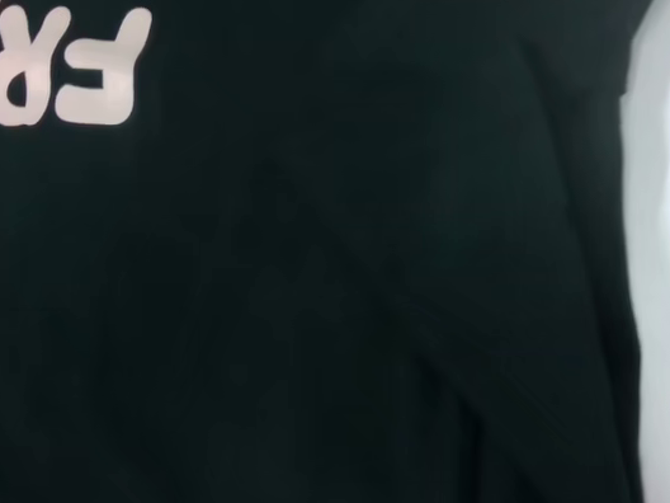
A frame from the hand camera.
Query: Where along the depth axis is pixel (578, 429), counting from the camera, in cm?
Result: 20.4 cm
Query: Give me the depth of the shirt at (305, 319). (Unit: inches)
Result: 9.3 in
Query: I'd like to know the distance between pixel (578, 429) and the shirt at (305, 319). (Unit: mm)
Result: 85 mm
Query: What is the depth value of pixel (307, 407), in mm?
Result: 230 mm
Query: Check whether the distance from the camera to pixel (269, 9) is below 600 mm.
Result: yes
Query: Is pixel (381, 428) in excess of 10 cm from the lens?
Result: yes
